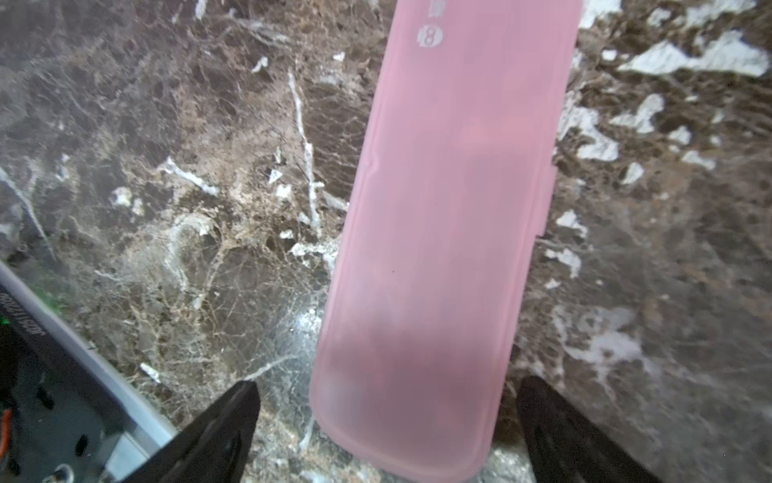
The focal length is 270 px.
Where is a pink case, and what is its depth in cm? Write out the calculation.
Location: (451, 197)
Edge pixels: (350, 206), (532, 247)
Size in the image = √((532 - 350)² + (247 - 206)²) = 187 px
True size ≈ 8.3 cm
Depth = focal length · true size / size in the image = 270 · 8.3 / 187 = 12.0 cm
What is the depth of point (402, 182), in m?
0.13
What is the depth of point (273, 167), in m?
0.14
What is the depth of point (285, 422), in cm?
13.2
